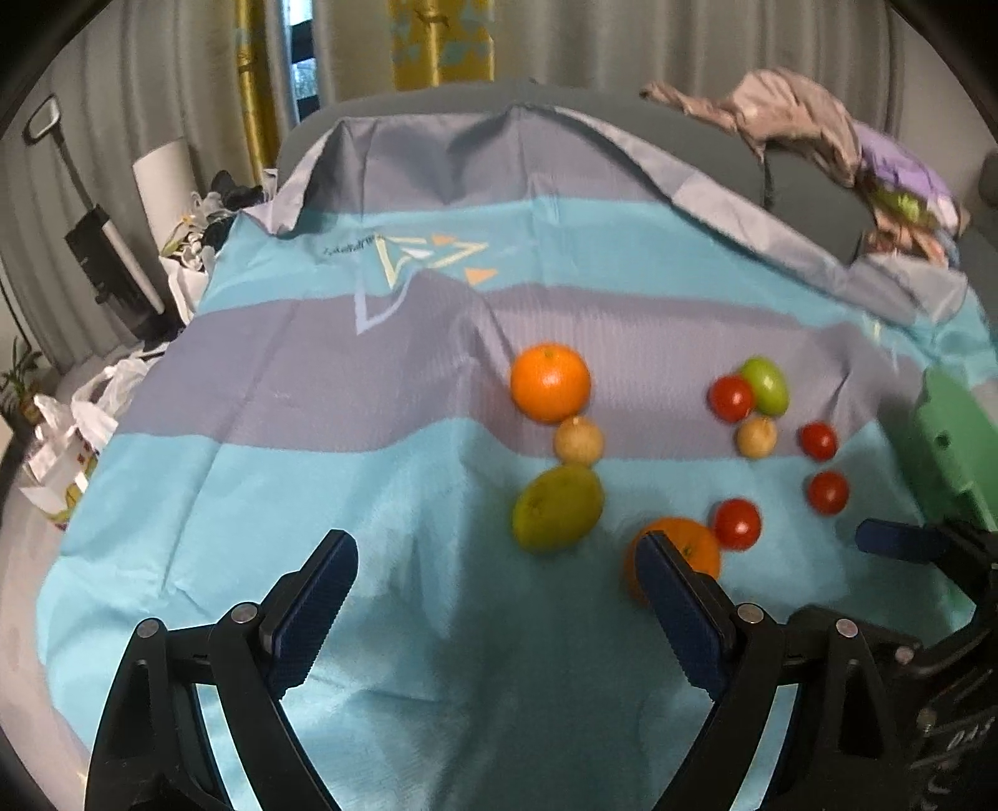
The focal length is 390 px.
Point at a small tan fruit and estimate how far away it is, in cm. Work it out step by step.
Pixel: (579, 440)
Endpoints: (553, 437), (604, 443)
Apparent span = √((604 - 553)² + (443 - 437)²) = 51 px
True span ≈ 2.6 cm
Depth = focal length × true span / apparent span = 390 × 2.6 / 51 = 19.9 cm
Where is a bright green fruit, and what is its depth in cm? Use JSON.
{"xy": [766, 385], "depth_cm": 20.8}
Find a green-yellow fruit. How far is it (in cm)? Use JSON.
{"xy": [557, 509], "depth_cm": 15.3}
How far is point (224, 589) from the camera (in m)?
0.15
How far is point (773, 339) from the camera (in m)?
0.24
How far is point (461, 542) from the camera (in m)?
0.14
